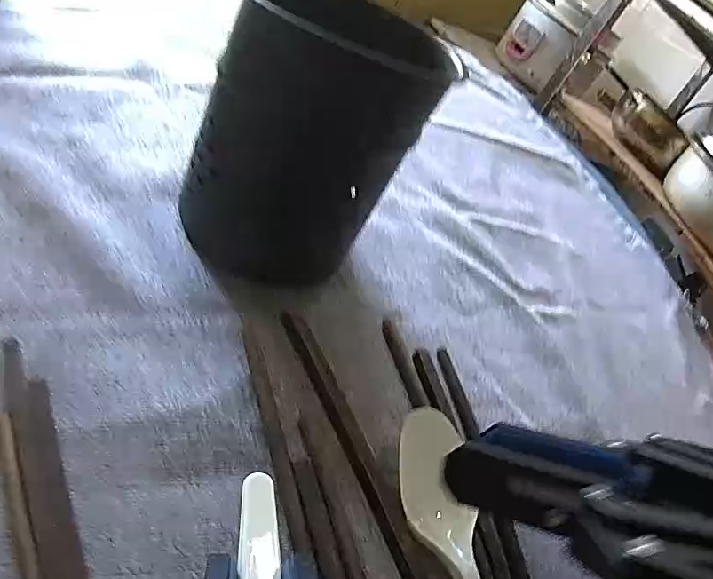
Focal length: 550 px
Out of the spot at pixel column 417, row 220 and the spot at pixel column 61, row 213, which one is the farther away? Answer: the spot at pixel column 417, row 220
In this picture, how far from the camera is the spot at pixel column 672, row 537 (centimetres)? Answer: 10.0 cm
Judge whether the spot at pixel column 112, row 259 lies more than 31 cm away from the camera. (Y/N) Answer: N
Depth estimate for the spot at pixel column 141, row 139, please. [centimetres] Answer: 24.4 cm
What's the 3D distance the spot at pixel column 669, row 525 to the spot at pixel column 672, row 537 (centimetres)? Answer: 0.3 cm
What's the depth to the spot at pixel column 669, row 525 (centimetres)? Answer: 10.3 cm
Estimate the true distance between the spot at pixel column 112, row 259 and the spot at pixel column 571, row 106. [centimetres] Answer: 91.1 cm
